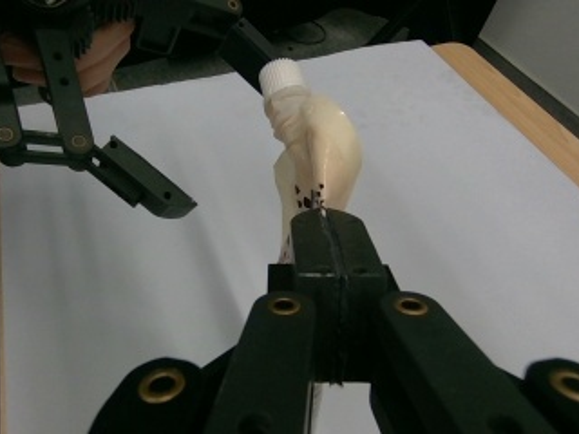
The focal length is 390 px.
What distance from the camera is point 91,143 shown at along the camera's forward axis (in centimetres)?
14.5

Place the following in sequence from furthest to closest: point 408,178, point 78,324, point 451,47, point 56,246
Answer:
point 451,47
point 408,178
point 56,246
point 78,324

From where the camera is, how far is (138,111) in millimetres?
401

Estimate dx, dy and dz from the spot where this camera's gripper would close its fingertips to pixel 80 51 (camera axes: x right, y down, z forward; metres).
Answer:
(-0.094, -0.074, 0.047)

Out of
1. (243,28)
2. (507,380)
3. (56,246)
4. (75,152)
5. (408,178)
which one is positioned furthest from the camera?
(408,178)

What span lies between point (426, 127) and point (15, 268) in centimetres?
39.5

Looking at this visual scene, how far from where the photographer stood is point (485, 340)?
282 millimetres

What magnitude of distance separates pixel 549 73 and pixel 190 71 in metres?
1.246

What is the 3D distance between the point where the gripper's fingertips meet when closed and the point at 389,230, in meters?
0.235

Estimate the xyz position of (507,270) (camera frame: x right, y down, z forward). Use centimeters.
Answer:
(17.7, 4.3, 31.9)

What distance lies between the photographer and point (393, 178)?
1.216ft

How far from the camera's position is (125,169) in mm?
148

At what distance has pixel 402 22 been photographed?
3.887 feet

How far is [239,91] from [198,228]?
18.6 cm

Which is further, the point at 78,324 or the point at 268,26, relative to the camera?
the point at 268,26

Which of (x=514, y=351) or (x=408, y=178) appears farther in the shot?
(x=408, y=178)

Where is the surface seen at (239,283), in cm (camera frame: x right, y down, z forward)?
(-3.7, 5.0, 29.6)

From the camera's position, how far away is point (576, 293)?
310mm

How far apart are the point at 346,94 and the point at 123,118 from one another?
0.783 feet

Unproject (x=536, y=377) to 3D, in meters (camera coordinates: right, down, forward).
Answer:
(0.035, 0.023, 0.055)

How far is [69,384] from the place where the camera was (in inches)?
9.67

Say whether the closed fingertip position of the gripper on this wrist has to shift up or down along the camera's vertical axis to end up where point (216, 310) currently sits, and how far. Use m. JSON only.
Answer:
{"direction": "down", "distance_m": 0.060}

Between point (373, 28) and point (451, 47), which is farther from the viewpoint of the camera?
point (373, 28)

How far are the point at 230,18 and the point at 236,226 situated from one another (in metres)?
0.172

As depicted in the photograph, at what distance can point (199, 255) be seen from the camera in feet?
1.009

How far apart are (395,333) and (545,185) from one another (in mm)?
393

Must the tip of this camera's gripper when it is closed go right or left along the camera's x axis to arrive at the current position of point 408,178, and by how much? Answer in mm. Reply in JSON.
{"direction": "right", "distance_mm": 103}
